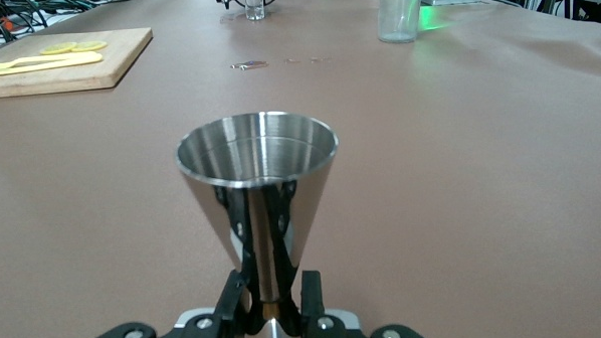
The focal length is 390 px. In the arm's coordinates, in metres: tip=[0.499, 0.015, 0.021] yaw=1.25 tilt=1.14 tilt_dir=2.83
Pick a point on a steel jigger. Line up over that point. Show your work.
Steel jigger: pixel (259, 172)
Going straight down, the gripper lands at: (274, 293)
Gap right in the image ≈ 0.000 m
Gap up in the image ≈ -0.002 m
Image right, in the arm's axes = (cos(yaw), sin(yaw)) = (cos(1.25), sin(1.25)) = (0.315, 0.949)
Image up, in the arm's axes = (-sin(yaw), cos(yaw)) = (-0.949, 0.315)
Move = gap right × image right + gap up × image up = 0.000 × (0.315, 0.949) + (-0.002) × (-0.949, 0.315) = (0.002, -0.001) m
Target = tip + move = (0.499, 0.015) + (0.002, -0.001) = (0.501, 0.014) m
Distance to move = √(0.002² + (-0.001)²) = 0.002 m
Lined up already (within 0.02 m)? 0.002 < 0.02, so yes
